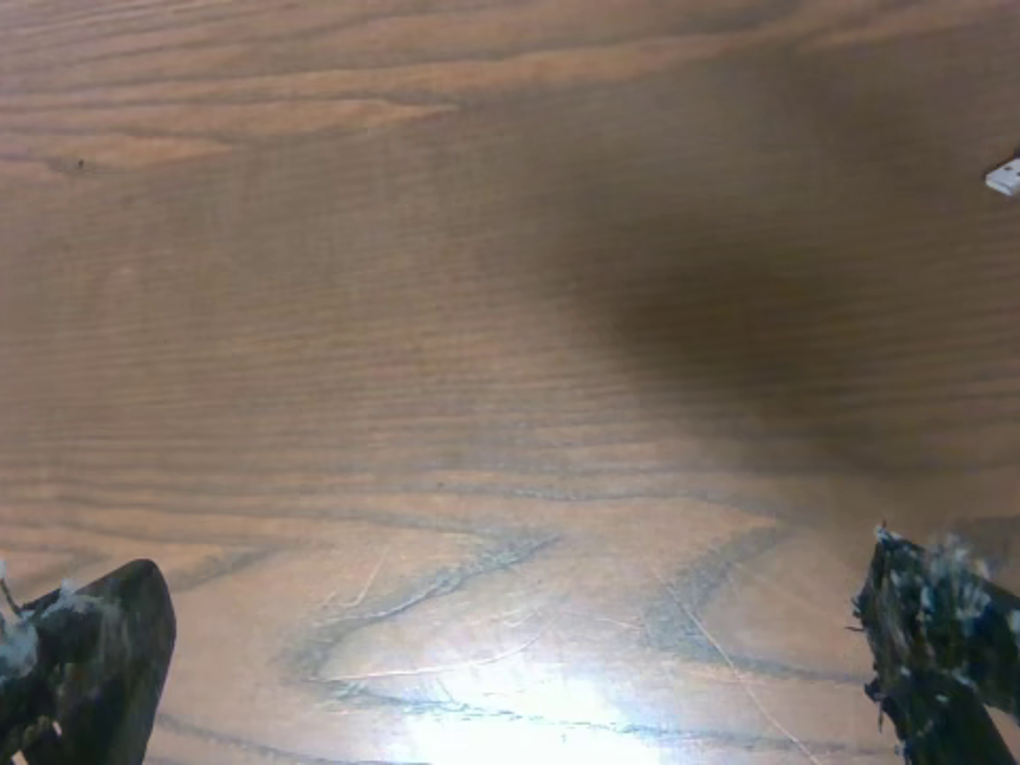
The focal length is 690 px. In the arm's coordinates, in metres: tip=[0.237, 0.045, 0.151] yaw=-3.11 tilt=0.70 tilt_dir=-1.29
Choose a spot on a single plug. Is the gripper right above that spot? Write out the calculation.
Single plug: at (1018, 175)
Going straight down, the gripper lands at: (588, 585)
Offset right in the image: about 0.153 m
Offset up in the image: about 0.139 m
Image right, in the arm's axes = (cos(yaw), sin(yaw)) = (cos(-3.11), sin(-3.11)) = (-1.000, -0.032)
Image up, in the arm's axes = (-sin(yaw), cos(yaw)) = (0.032, -1.000)
Move = offset right * image right + offset up * image up = 0.153 * (-1.000, -0.032) + 0.139 * (0.032, -1.000) = (-0.149, -0.144) m
Goal = tip + move = (0.237, 0.045) + (-0.149, -0.144) = (0.088, -0.099) m
Length of the move = sqrt((-0.149)^2 + (-0.144)^2) = 0.207 m
Lined up (within 0.02 m)? 0.207 >= 0.02, so no
